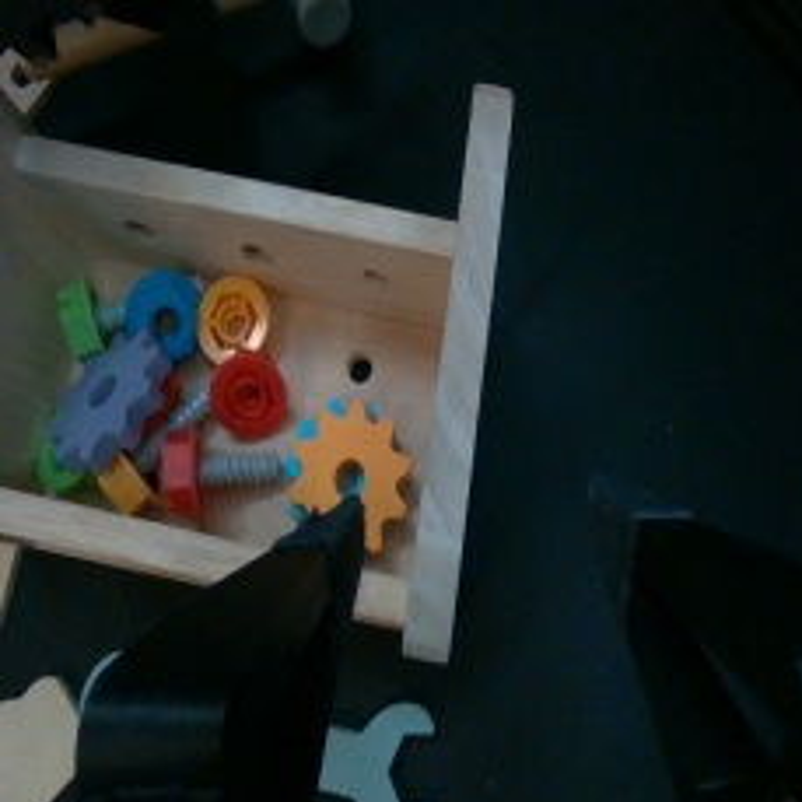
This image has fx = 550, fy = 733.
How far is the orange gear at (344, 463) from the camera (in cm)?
24.3
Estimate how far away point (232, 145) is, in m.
0.289
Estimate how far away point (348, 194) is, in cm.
28.8
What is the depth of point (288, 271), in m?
0.248
